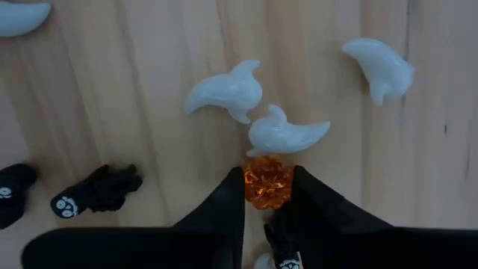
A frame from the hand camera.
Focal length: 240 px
Question: For a straight-on approach to the Halloween decoration located at (98, 193), what lateral and vertical repositioning does the gripper need first?
Answer: Left 0.068m, then down 0.000m

Question: To get my fingers lined up with the white ghost located at (229, 90), which way and how far do I move sideways?
Answer: Left 0.015m

